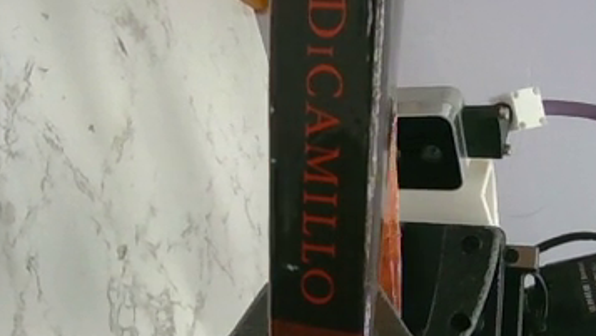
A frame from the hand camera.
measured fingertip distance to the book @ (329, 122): 3.0 inches
